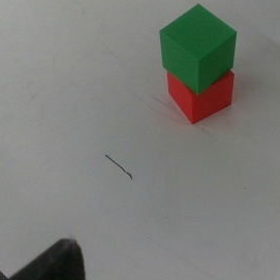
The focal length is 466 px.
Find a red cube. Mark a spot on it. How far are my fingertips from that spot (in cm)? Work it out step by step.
Where the fingertips would meet: at (223, 275), depth ≈ 11.9 cm
Red cube: at (204, 100), depth ≈ 45.8 cm
Forward = object depth - fingertip depth = 45.8 - 11.9 = 33.9 cm
Right of the fingertips ≈ 0.2 cm
Down from the fingertips ≈ -8.0 cm
Straight-line distance = √(forward² + right² + down²) = √(33.9² + 0.2² + (-8.0)²) = 34.8 cm
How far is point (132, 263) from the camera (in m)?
0.405
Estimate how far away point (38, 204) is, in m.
0.431
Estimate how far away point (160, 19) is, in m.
0.557
